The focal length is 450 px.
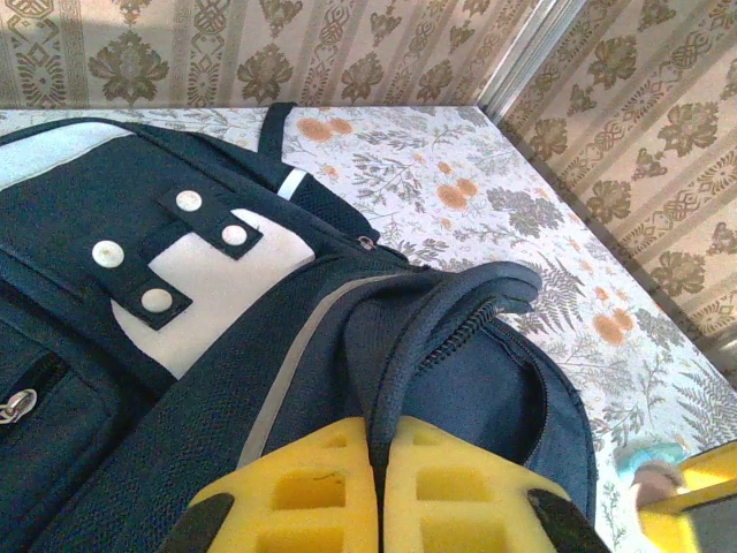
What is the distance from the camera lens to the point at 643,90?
60.5 centimetres

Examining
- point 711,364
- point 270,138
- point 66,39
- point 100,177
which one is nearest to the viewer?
point 100,177

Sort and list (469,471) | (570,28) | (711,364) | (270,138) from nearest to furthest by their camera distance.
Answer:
(469,471) → (270,138) → (711,364) → (570,28)

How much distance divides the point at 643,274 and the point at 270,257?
0.61m

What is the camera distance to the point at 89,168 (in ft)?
0.85

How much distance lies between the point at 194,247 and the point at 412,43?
472mm

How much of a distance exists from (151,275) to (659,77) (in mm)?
664

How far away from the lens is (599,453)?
1.311 ft

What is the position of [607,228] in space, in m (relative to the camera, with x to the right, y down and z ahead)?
(0.362, -0.075, 0.686)

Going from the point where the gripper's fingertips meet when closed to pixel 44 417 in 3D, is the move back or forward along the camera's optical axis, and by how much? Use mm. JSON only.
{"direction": "forward", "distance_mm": 82}

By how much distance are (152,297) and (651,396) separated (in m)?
0.49

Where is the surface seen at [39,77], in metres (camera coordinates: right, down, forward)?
(-0.287, -0.172, 0.383)

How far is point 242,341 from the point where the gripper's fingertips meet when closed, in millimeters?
123

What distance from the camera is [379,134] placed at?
568mm

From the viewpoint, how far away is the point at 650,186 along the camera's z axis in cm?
62.6

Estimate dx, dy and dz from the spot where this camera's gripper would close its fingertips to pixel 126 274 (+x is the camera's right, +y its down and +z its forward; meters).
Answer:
(-0.124, -0.036, 0.127)

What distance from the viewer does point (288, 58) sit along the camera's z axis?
0.51 meters

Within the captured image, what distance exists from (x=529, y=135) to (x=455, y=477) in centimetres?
77.3

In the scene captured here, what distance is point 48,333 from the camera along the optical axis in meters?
0.20

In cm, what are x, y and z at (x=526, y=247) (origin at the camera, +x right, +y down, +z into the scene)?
(18.9, -3.7, 54.9)

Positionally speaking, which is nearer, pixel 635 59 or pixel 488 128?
pixel 635 59

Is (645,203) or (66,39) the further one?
(645,203)

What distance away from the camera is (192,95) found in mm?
475

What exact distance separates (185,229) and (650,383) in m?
0.49

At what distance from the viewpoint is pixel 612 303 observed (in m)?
0.55

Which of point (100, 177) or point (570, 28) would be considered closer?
point (100, 177)

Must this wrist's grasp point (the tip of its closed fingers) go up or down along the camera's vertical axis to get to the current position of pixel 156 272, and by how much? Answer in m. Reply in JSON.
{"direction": "up", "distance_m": 0.037}
